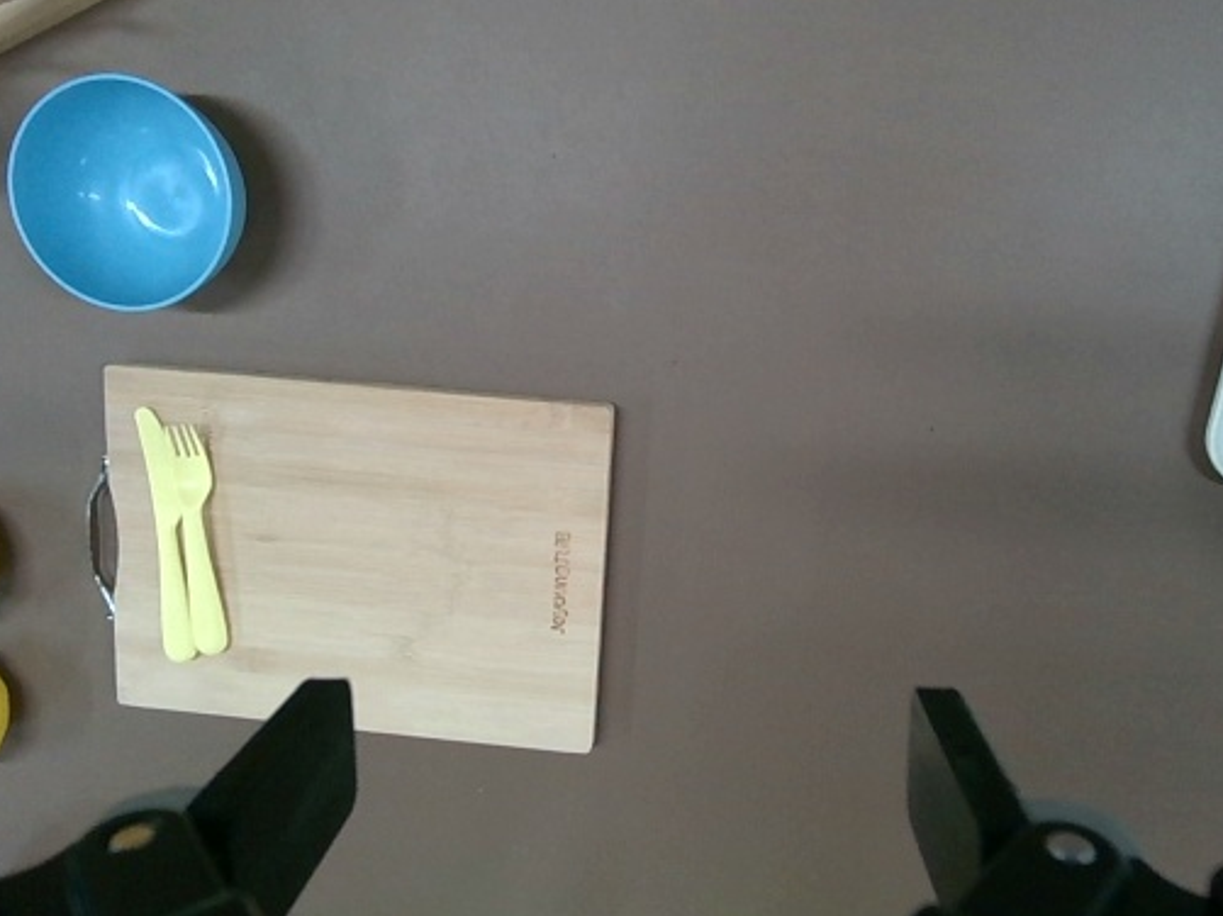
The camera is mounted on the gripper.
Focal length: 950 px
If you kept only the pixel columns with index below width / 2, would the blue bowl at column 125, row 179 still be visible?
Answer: yes
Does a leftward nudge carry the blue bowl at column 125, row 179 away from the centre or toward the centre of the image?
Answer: away from the centre
